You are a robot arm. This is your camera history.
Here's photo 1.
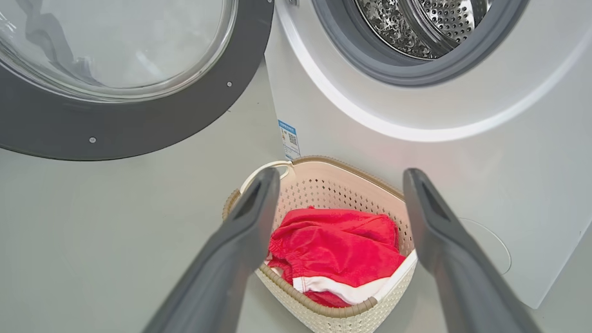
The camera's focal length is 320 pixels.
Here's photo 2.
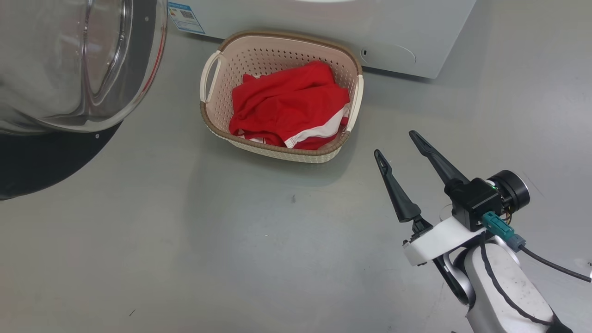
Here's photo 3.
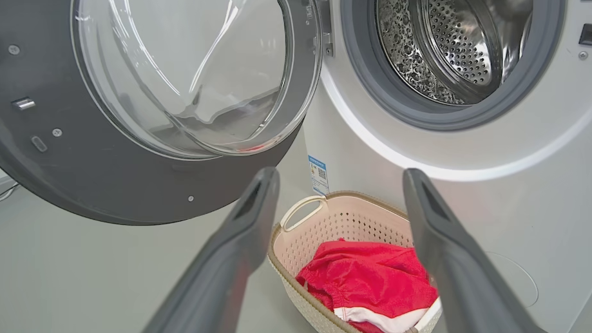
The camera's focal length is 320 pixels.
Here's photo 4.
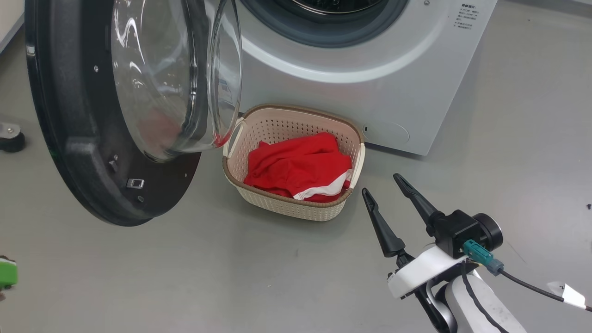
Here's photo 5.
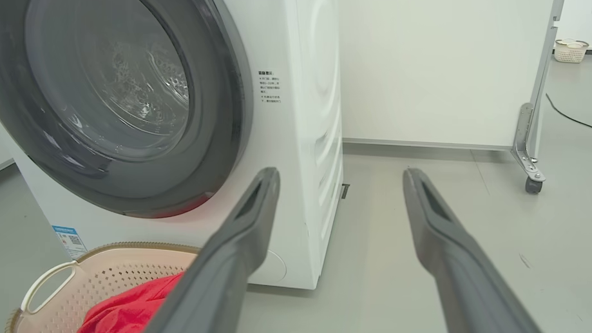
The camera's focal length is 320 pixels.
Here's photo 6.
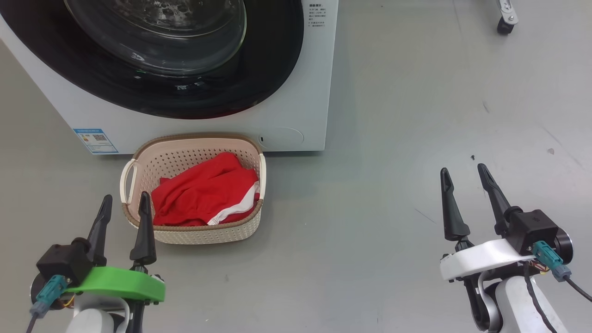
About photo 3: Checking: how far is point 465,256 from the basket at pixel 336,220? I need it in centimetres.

Around 54.6 cm, point to point.

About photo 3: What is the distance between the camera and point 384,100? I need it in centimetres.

It's roughly 49.9 cm from the lens.

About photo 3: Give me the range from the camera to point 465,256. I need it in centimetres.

Roughly 6.9 cm.

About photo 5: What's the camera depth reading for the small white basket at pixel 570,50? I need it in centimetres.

About 206.3 cm from the camera.

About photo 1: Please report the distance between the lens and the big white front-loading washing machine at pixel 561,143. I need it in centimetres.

Close to 29.5 cm.

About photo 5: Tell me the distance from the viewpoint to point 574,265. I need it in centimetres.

The camera is 61.0 cm from point 574,265.

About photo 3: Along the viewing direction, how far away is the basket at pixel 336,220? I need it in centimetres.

Roughly 60.8 cm.

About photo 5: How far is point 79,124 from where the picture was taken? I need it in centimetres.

I'd say 55.7 cm.

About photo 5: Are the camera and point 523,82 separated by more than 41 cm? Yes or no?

yes

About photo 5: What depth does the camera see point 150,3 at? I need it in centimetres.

I'd estimate 39.8 cm.

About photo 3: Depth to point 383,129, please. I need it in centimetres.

Estimated at 52.6 cm.

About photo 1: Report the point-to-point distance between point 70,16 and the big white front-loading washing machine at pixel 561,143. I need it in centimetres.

About 47.8 cm.

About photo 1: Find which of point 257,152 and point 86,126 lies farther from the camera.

I'd go with point 257,152.

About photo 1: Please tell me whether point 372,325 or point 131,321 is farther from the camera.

Point 131,321 is the farther one.

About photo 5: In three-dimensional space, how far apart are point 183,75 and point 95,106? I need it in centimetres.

approx 19.4 cm

